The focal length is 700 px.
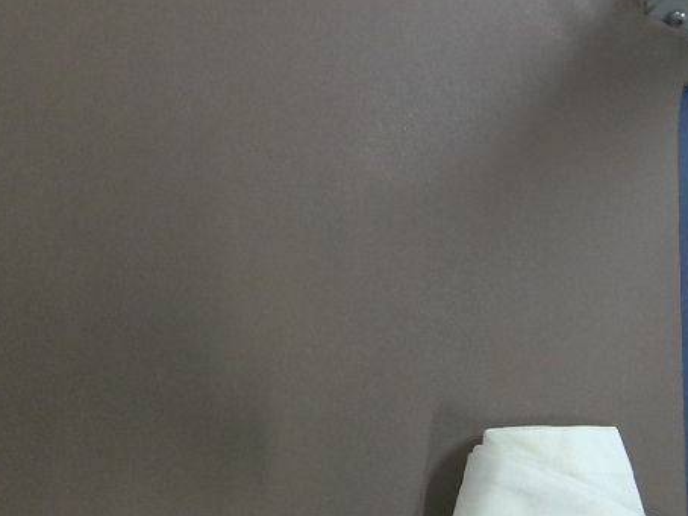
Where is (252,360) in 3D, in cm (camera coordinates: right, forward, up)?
(-2.9, 22.9, -3.3)

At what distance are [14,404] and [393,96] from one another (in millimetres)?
173

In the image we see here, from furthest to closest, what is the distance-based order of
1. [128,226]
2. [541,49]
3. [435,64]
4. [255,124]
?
[541,49]
[435,64]
[255,124]
[128,226]

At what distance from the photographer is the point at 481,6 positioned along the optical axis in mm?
313

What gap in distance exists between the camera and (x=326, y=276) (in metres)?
0.247

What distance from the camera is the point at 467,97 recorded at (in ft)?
0.966

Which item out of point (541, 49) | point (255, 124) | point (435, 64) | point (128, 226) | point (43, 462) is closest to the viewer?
point (43, 462)

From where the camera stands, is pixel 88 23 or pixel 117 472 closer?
pixel 117 472

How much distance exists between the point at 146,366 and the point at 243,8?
0.138 m

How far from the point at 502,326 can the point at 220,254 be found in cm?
10.9

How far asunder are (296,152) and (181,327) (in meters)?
0.077

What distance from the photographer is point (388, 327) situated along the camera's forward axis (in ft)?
0.819

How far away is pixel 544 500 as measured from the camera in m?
0.248

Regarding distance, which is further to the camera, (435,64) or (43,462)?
(435,64)

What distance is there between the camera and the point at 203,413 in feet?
0.717

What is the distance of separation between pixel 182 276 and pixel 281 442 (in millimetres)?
62

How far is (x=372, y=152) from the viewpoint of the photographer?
0.270 metres

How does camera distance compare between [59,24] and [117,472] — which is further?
[59,24]

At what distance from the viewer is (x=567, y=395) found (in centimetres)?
26.7

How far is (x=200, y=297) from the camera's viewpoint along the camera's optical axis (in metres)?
0.230

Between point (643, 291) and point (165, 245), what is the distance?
199 millimetres

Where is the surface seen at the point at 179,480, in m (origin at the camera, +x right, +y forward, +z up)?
(-0.048, 0.210, -0.066)

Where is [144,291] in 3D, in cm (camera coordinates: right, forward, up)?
(-6.2, 22.4, -1.0)
